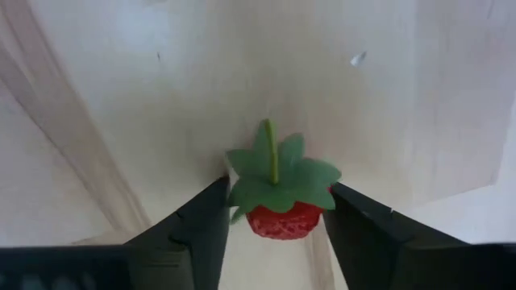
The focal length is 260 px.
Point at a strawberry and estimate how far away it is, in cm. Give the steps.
Pixel: (280, 211)
Opposite edges: (234, 149), (315, 226)
Apparent span = sqrt((315 - 234)^2 + (226 - 149)^2) = 112 px
Actual span: about 4.2 cm
Distance = focal length * actual span / apparent span = 260 * 4.2 / 112 = 9.8 cm
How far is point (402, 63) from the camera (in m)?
0.10
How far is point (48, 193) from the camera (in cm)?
10.3
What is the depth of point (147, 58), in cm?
8.7
